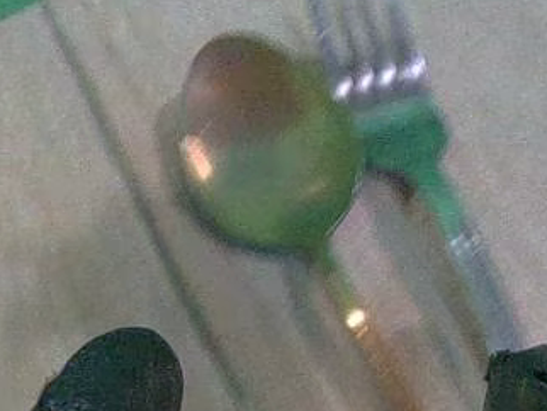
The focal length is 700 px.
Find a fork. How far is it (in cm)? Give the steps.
Position in the image: (372, 61)
Opposite edges: (372, 168), (449, 141)
Size in pixels = √((449 - 372)² + (168 - 141)²) = 82 px
True size ≈ 2.0 cm
Depth = focal length × true size / size in pixels = 700 × 2.0 / 82 = 17.1 cm
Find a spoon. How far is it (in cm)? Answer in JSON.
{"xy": [270, 150], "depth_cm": 16.6}
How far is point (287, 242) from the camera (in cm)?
15.9
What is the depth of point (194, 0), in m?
0.21
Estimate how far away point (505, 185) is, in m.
0.17
